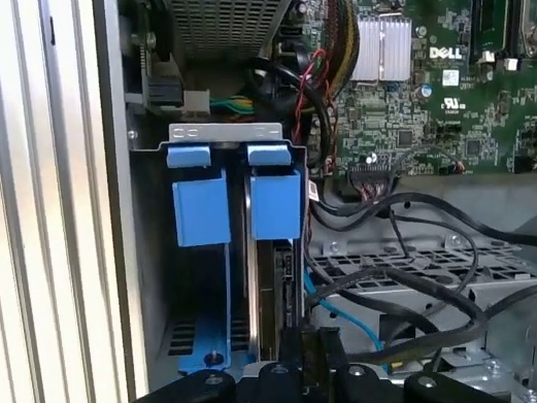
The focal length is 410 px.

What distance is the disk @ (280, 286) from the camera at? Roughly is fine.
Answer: Looks like 176 millimetres.
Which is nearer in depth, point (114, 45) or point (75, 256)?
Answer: Point (114, 45) is in front.
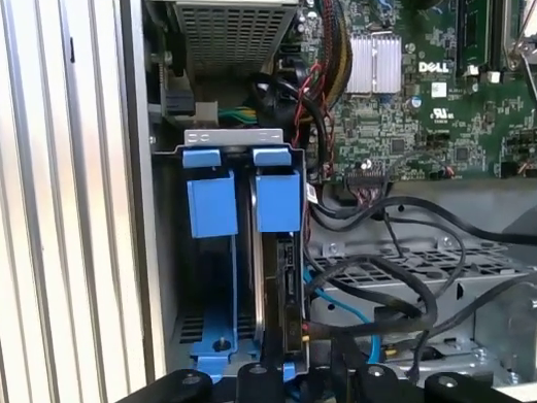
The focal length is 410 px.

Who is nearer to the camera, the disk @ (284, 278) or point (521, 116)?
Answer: Should be the disk @ (284, 278).
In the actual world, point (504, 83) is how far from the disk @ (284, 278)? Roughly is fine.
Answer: About 281 millimetres apart.
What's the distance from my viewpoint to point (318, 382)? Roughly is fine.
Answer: I'd estimate 196 millimetres.
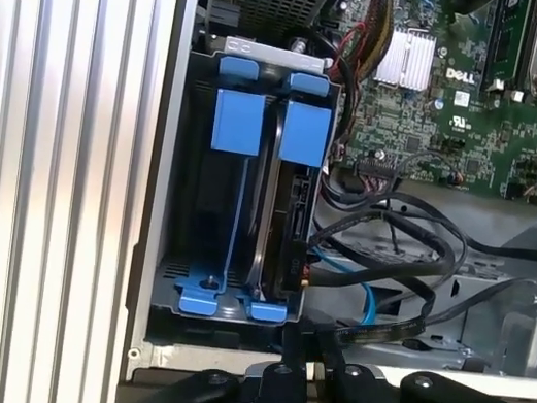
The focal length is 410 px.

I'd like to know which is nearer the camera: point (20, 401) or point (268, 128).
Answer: The nearer one is point (268, 128).
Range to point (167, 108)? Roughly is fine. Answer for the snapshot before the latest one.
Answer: Somewhere near 194 millimetres.
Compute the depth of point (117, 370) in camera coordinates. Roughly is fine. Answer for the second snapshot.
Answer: It's about 333 millimetres away.
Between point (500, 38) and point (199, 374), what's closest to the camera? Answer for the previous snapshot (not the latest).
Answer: Should be point (199, 374).
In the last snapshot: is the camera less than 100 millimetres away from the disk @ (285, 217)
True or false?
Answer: False.
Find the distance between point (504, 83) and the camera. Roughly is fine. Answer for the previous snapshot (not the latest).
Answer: Somewhere near 346 millimetres.
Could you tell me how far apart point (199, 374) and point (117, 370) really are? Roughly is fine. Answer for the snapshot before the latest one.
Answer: That's roughly 264 millimetres.
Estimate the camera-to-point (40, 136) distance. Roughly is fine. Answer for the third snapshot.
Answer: Point (40, 136) sits about 305 millimetres away.
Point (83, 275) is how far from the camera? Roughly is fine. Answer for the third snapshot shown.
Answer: Close to 313 millimetres.
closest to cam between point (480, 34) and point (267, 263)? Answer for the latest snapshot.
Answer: That's point (267, 263).
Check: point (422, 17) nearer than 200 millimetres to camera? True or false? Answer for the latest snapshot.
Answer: False.
